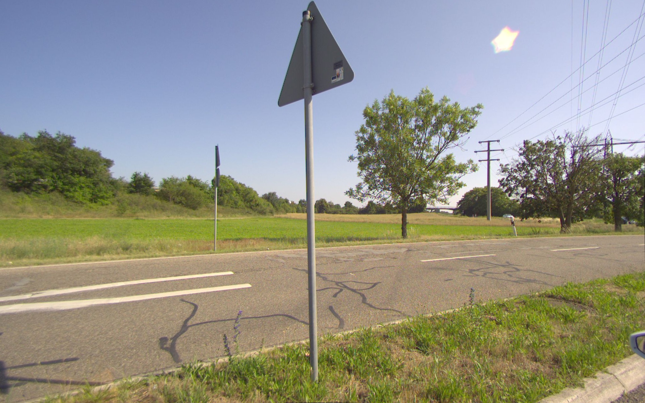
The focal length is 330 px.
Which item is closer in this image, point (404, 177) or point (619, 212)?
point (404, 177)

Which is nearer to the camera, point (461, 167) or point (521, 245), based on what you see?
point (521, 245)

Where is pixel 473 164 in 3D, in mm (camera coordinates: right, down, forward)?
(7407, -1886, 16469)

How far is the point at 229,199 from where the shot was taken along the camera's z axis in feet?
254

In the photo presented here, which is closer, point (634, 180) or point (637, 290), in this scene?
point (637, 290)

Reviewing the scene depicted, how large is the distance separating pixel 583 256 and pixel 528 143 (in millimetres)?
15329

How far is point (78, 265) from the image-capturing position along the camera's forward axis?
288 inches

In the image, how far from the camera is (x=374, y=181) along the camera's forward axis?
17.2 m

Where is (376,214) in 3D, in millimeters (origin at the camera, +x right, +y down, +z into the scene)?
(12173, 2322, 77693)

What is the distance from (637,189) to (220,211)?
57.3 meters

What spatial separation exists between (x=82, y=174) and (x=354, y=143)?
43070 millimetres

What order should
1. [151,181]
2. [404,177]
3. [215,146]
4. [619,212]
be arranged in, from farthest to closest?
[151,181]
[619,212]
[404,177]
[215,146]

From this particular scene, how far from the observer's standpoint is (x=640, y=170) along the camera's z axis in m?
22.9

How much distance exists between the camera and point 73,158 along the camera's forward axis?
4529cm

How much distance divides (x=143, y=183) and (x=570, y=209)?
59318mm

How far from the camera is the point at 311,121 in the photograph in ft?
8.31

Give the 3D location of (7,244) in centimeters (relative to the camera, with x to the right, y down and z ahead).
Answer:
(-924, 113, 963)

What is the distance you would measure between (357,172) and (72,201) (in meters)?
40.4

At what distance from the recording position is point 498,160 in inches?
1018

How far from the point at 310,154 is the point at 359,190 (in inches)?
606

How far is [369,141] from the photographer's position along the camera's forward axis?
16.5 m

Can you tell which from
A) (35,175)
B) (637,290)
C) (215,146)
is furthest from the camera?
(35,175)

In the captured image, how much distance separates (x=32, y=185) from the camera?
135ft
